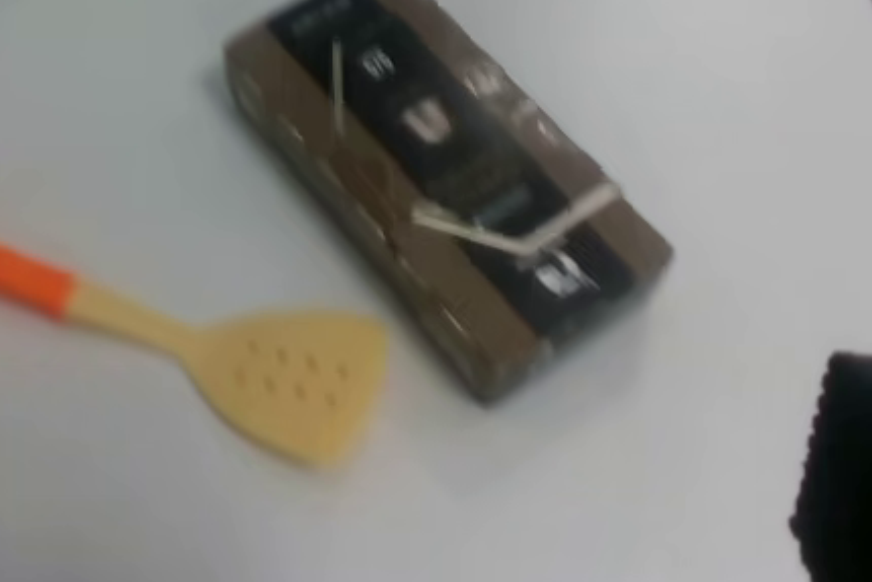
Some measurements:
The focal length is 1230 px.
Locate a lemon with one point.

I can't find the lemon in this picture.

